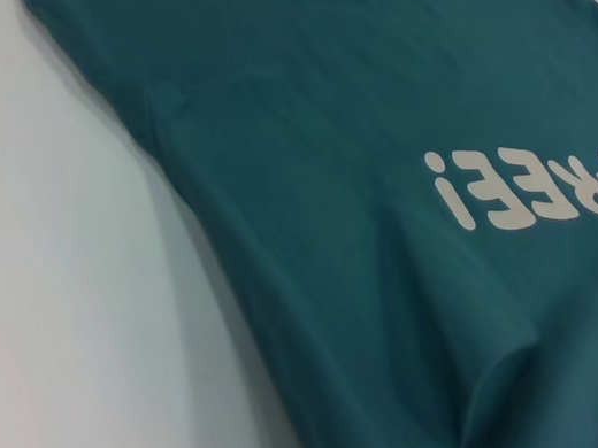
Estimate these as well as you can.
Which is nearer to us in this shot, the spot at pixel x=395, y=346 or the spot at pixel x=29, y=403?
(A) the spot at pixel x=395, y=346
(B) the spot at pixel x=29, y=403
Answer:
B
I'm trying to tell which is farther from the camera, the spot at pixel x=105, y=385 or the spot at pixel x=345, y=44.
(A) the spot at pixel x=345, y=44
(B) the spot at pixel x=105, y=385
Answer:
A
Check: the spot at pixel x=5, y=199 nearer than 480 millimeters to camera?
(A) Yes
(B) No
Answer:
A
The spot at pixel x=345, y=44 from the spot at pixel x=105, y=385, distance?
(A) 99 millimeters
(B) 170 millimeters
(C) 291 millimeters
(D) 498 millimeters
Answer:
C
